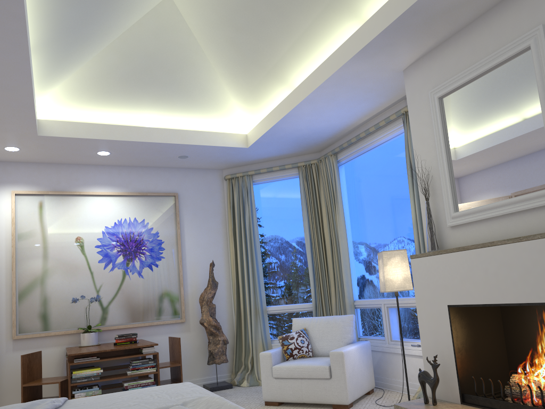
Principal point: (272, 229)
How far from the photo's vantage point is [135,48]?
160 inches

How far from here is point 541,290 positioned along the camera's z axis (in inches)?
95.6

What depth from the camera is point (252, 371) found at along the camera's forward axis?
522cm

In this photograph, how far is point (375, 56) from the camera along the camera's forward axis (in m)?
3.25

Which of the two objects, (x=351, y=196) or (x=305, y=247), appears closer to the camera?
(x=351, y=196)

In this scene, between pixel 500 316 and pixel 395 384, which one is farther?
pixel 395 384

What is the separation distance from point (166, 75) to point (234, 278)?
7.69ft

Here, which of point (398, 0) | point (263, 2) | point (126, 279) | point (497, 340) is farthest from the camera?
point (126, 279)

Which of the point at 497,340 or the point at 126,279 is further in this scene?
the point at 126,279

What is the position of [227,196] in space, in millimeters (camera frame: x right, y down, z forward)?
(-536, -400, 5616)

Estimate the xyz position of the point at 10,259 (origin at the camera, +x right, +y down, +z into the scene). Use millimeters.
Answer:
(-2574, 293, 4637)

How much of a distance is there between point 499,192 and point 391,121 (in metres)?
1.67

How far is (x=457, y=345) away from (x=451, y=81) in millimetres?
1689

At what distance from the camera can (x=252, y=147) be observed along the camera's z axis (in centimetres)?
497

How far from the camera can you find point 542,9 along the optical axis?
8.20ft

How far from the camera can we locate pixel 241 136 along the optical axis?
4972mm

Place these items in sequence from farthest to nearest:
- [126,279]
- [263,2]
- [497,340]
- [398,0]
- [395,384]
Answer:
[126,279], [395,384], [263,2], [497,340], [398,0]

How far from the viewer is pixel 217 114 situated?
15.9 feet

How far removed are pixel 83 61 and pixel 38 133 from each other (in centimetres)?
76

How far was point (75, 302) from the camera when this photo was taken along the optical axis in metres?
4.81

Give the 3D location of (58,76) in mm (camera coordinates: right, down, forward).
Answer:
(-1797, -1281, 3953)

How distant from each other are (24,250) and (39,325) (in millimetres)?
759

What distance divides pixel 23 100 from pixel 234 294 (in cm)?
298
